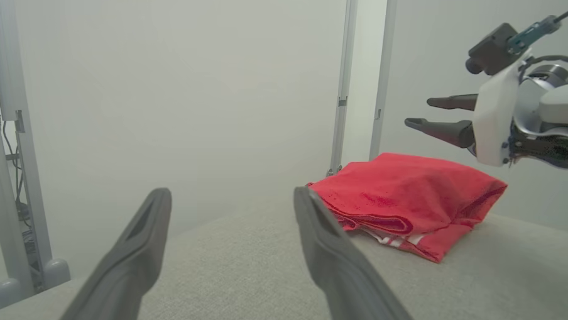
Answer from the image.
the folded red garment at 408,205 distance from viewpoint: 40.3 centimetres
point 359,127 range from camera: 123.1 centimetres
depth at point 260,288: 26.2 centimetres
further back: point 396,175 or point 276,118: point 276,118
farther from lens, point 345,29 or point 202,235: point 345,29
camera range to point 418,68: 105.4 centimetres
